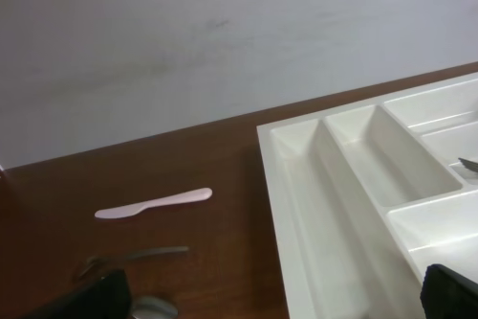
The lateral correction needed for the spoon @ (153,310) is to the left.
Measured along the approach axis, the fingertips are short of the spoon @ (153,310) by 0.13 m.
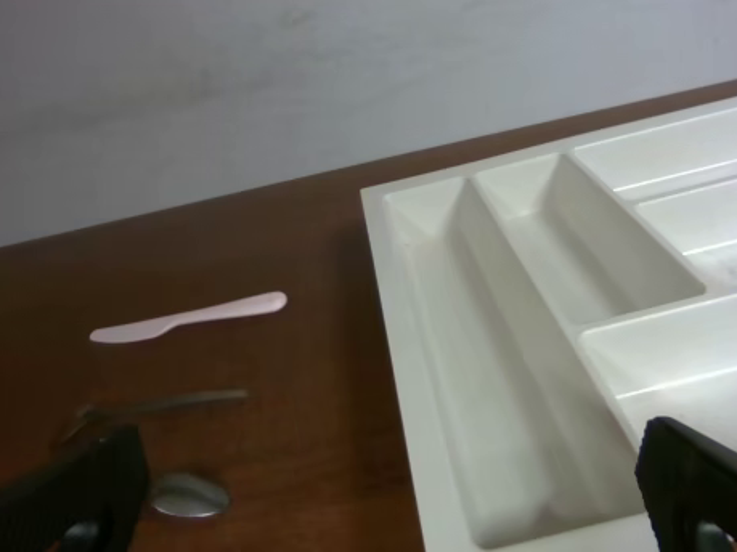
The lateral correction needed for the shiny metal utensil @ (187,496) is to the left.
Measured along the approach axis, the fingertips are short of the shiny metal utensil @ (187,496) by 0.13 m.
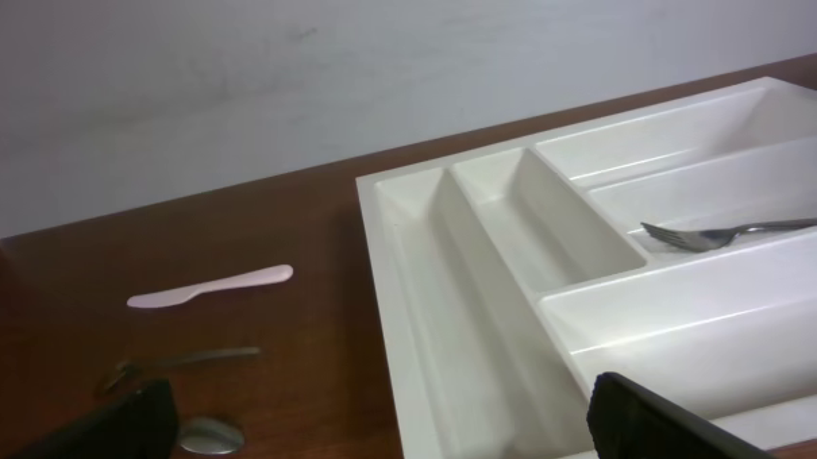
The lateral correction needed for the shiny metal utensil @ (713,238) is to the right.
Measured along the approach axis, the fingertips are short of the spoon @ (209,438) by 0.13 m.
